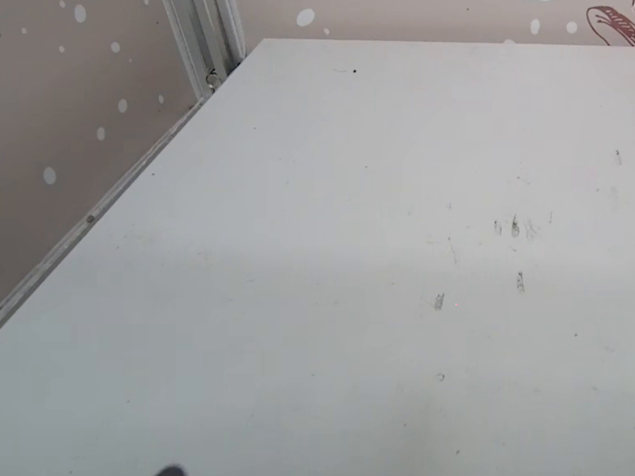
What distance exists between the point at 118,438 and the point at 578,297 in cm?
19.7

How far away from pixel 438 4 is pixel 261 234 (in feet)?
0.849

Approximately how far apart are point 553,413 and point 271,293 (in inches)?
5.56

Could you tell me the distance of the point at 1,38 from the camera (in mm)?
376

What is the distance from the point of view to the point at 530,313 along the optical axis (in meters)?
0.241

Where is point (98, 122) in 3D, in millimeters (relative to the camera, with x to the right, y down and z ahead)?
(-150, -80, 448)

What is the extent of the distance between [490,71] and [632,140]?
13.0 cm

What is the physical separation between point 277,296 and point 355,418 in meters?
0.076

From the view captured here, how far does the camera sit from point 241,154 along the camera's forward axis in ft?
1.248

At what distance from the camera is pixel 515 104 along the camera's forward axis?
0.364 metres

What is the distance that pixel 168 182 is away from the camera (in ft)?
1.223

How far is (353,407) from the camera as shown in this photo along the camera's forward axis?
0.760 feet

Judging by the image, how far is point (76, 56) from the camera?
0.424m

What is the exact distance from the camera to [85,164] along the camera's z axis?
0.443 metres

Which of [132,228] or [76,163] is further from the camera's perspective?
[76,163]

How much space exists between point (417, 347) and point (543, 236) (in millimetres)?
90

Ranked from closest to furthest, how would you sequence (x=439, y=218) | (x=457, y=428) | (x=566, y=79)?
(x=457, y=428) → (x=439, y=218) → (x=566, y=79)

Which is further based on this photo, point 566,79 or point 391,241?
point 566,79

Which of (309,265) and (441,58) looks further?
(441,58)

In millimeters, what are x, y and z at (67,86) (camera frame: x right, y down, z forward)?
(-161, -98, 421)

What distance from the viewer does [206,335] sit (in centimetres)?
27.8

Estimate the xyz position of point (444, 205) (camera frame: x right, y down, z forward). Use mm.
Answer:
(72, -17, 306)

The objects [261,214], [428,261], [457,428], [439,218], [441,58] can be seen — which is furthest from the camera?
[441,58]
